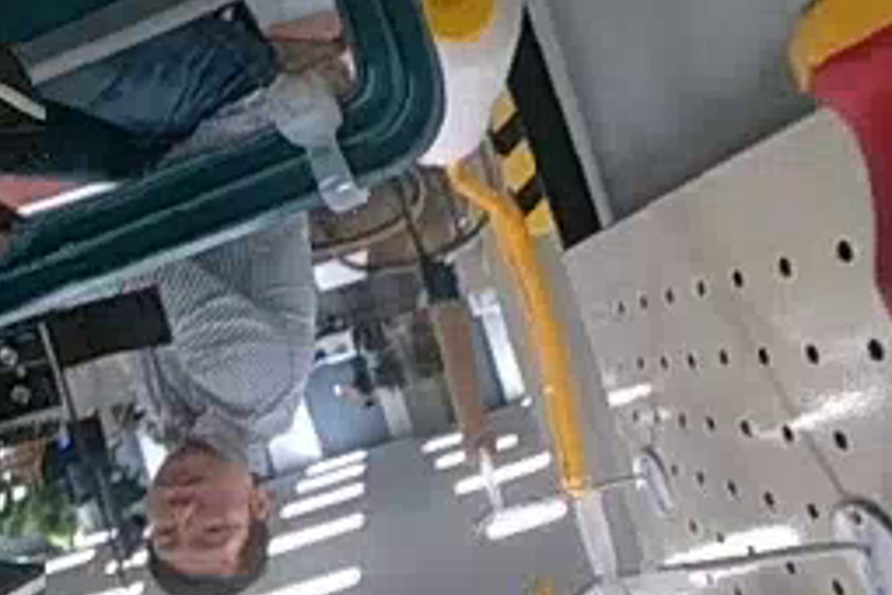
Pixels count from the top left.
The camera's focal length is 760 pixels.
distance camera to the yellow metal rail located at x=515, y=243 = 23.0 centimeters
